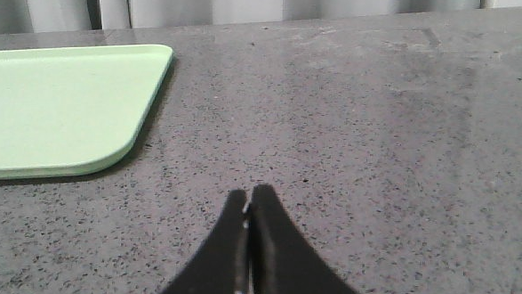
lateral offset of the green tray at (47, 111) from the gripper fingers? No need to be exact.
left by 18 cm
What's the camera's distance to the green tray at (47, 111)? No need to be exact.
39 cm
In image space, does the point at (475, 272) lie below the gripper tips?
yes
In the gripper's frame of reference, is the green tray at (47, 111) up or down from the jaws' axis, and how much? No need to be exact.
down by 8 cm
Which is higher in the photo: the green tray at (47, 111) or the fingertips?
the green tray at (47, 111)
